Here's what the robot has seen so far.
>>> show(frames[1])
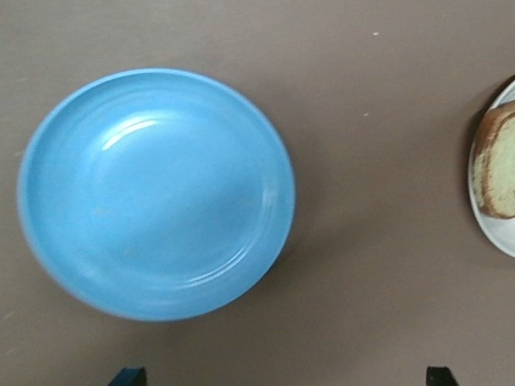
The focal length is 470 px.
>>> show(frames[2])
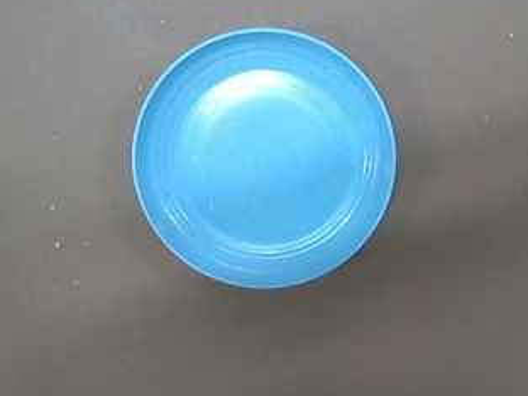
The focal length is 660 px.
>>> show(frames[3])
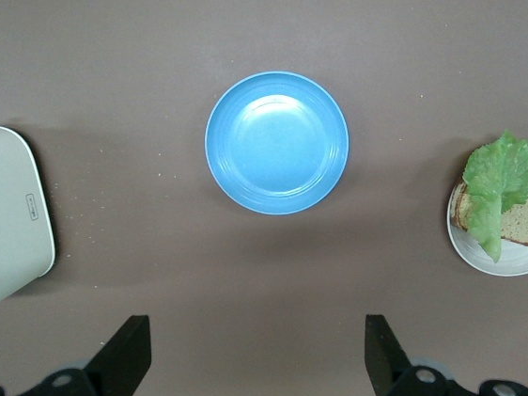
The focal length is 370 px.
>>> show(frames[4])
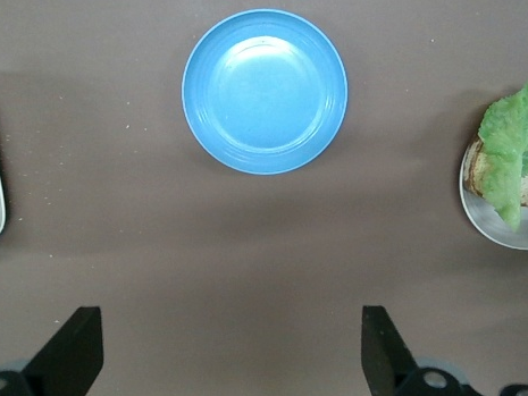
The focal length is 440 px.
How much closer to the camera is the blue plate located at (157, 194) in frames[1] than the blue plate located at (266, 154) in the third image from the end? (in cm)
13.9 cm.
